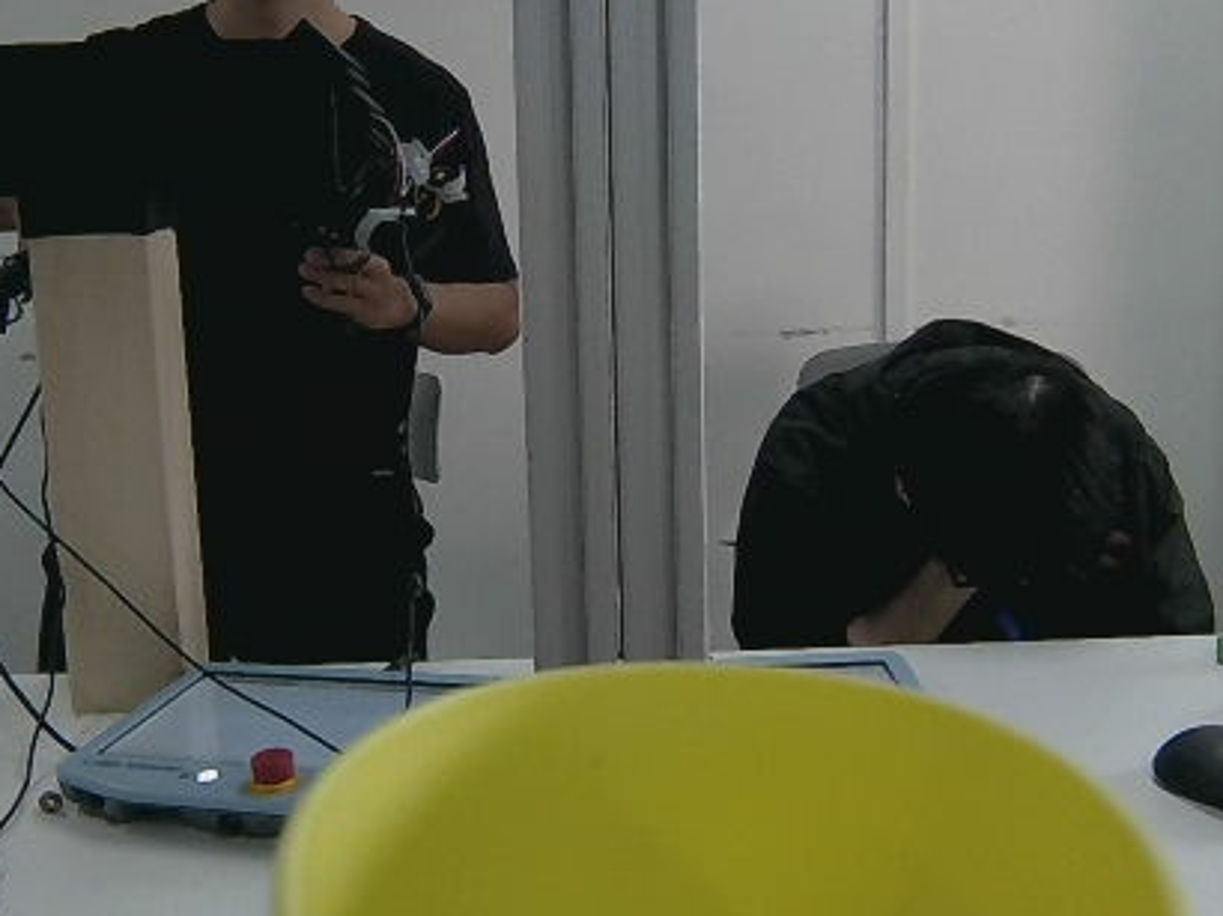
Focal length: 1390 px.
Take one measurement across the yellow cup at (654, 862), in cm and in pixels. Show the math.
Physical span ≈ 7.1 cm
Edges: (278, 862), (1158, 862)
Span in the image = 1158 - 278 = 880 px
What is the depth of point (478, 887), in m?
0.14
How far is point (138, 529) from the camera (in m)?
1.14
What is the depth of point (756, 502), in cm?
152.0
